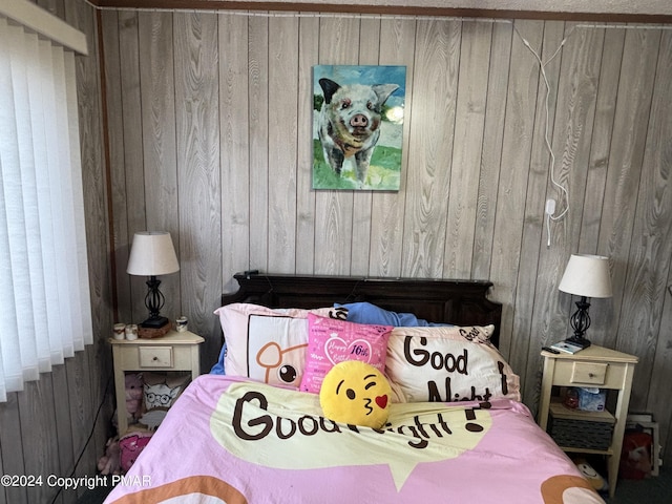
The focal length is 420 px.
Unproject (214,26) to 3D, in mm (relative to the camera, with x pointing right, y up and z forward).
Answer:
(-639, 1187, 2223)

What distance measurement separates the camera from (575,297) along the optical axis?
7.93 feet

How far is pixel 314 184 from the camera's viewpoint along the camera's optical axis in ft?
7.63

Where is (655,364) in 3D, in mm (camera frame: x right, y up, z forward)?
(1850, -653, 2441)

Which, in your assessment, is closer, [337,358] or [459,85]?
[337,358]

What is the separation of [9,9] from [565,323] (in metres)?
2.94

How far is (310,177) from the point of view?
2.34m

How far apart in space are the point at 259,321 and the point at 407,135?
4.12 feet

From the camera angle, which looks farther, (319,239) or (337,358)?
(319,239)

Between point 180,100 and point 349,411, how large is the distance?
182 cm

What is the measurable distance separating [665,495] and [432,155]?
2186 mm

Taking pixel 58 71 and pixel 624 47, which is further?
pixel 624 47

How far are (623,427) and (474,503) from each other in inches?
57.2

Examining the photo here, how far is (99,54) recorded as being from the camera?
2225 millimetres

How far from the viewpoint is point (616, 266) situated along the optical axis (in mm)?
2373

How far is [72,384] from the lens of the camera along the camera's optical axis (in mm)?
2045

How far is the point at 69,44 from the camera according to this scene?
74.3 inches

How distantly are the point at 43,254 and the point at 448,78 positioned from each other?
2.11m

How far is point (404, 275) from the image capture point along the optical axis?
2418 mm

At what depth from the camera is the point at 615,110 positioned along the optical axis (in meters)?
2.25

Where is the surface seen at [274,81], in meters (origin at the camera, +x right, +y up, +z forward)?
(-0.33, 0.91, 2.26)
